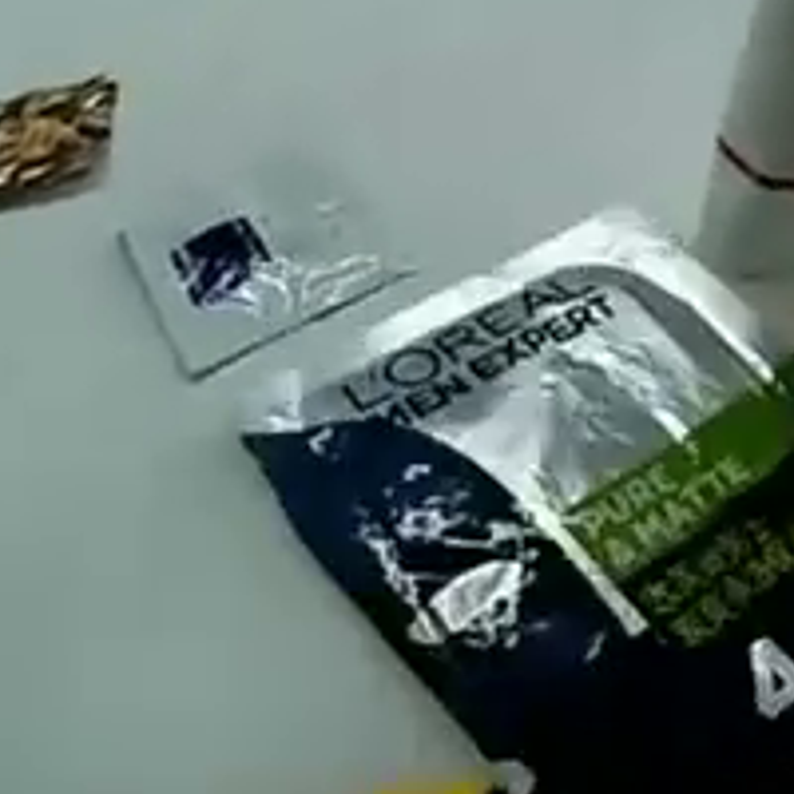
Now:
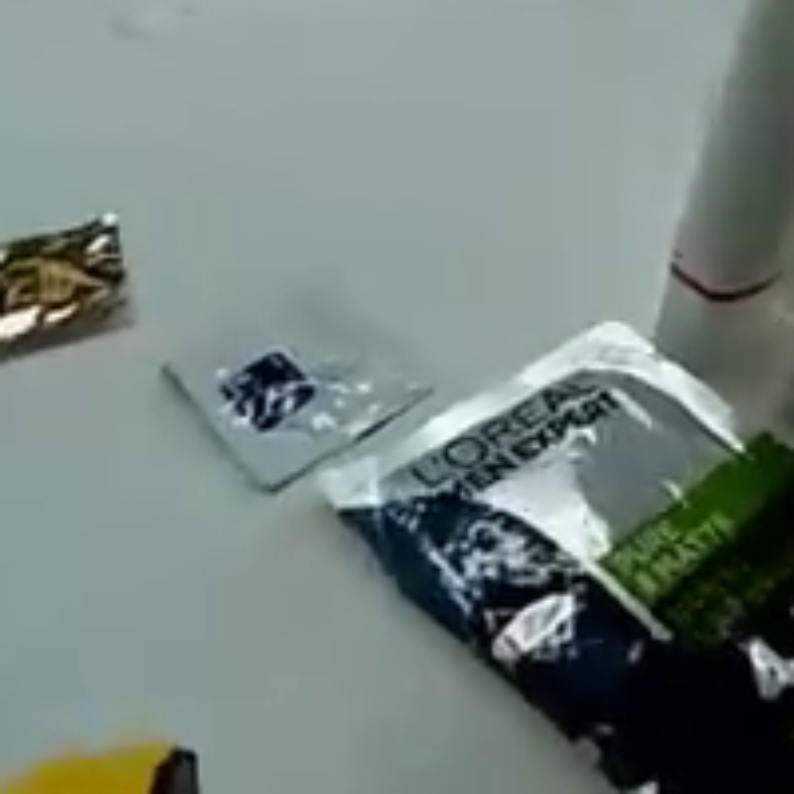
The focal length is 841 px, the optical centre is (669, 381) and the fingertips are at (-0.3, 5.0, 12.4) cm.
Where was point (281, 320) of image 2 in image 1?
[255, 184]
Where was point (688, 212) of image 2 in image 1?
[740, 72]
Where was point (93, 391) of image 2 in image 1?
[44, 256]
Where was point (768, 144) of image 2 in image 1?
out of view
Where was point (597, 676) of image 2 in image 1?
[540, 675]
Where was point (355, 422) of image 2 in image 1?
[314, 299]
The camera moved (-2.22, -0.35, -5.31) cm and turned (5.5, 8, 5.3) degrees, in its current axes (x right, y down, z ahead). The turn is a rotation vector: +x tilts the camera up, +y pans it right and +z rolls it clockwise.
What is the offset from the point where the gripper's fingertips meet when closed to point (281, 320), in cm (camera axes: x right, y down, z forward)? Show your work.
Match in image 1: (255, 184)
Lens distortion: large, but it has little effect on this depth
Without the rotation = (255, 184) rotated by (-5.5, -8, -5.3) degrees = (91, 302)
Disparity in x = 91 - 281 = -190 px
Pixels from centre = 91 - 669 = -578 px
Depth = (focal length * move right - pixels from centre * move ahead) / disparity = (841 * (-2.22) - (-578) * (-5.31)) / (-190) = (-1867.02 - 3069.18) / (-190) = -4936.2 / (-190) = 26.0 cm
Right of the camera ~ -13.0 cm
Down from the camera ~ -2.1 cm
From the fingertips = (right, down, depth) - fingertips = (-13.0, -2.1, 26.0) - (-0.3, 5.0, 12.4) = (-12.7, -7.1, 13.6) cm
Between the fingers? no
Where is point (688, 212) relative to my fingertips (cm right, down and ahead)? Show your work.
Match in image 1: (740, 72)
Lens distortion: large, but it has little effect on this depth
Without the rotation = (740, 72) rotated by (-5.5, -8, -5.3) degrees = (598, 161)
Disparity in x = 598 - 688 = -90 px
Pixels from centre = 598 - 669 = -71 px
Depth = (focal length * move right - pixels from centre * move ahead) / disparity = (841 * (-2.22) - (-71) * (-5.31)) / (-90) = (-1867.02 - 377.01) / (-90) = -2244.03 / (-90) = 24.9 cm
Right of the camera = (x - centre x) * depth / focal length = (688 - 669) * 24.9 / 841 = 0.6 cm
Down from the camera = (y - centre y) * depth / focal length = (212 - 381) * 24.9 / 841 = -5.0 cm
From the fingertips = (right, down, depth) - fingertips = (0.6, -5.0, 24.9) - (-0.3, 5.0, 12.4) = (0.9, -10.0, 12.5) cm
Between the fingers? no
